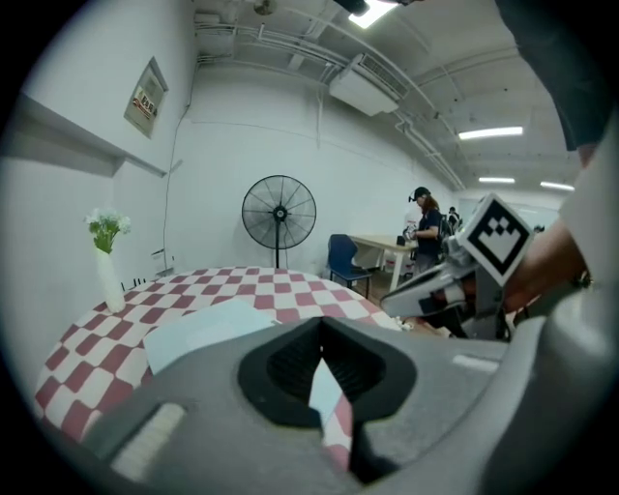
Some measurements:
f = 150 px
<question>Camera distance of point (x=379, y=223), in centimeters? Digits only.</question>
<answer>258.6</answer>
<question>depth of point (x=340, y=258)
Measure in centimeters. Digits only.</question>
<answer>175.3</answer>
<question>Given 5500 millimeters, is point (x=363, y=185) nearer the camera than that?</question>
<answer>Yes</answer>
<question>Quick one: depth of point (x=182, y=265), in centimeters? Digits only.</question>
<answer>128.2</answer>
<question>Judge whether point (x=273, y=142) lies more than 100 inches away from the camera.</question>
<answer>No</answer>
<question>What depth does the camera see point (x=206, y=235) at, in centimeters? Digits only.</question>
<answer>138.0</answer>
